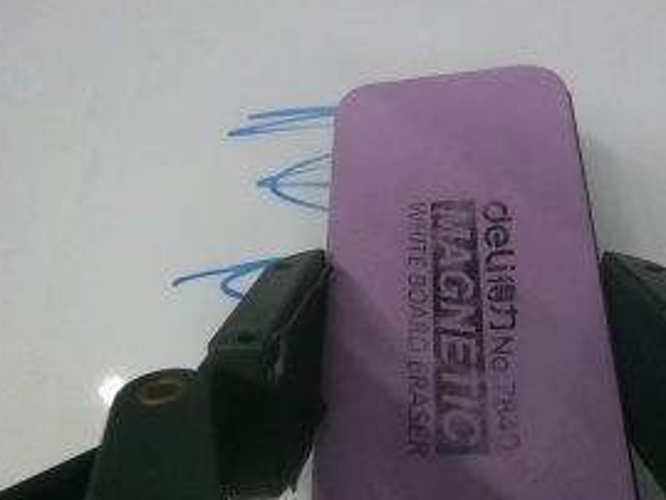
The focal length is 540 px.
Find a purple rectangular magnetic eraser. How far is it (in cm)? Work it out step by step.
Location: (471, 464)
Endpoints: (328, 314), (605, 314)
Apparent size = 605 - 328 = 277 px
True size ≈ 4.3 cm
Depth = focal length × true size / apparent size = 540 × 4.3 / 277 = 8.4 cm
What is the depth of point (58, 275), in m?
0.148
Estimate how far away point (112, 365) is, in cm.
13.4
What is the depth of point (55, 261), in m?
0.150
